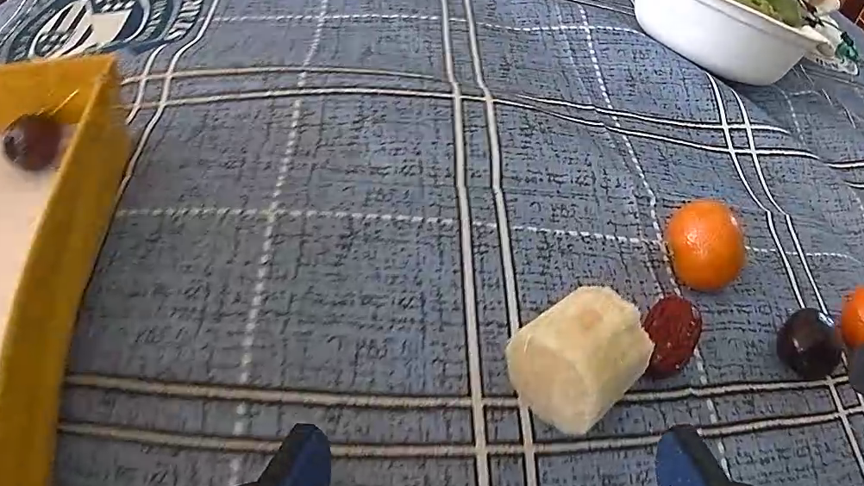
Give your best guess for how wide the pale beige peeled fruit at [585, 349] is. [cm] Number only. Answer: 4.2
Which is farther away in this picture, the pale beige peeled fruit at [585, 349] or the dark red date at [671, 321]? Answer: dark red date
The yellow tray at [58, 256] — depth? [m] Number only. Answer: 0.121
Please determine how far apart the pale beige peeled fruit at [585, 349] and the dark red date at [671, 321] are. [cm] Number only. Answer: 5.0
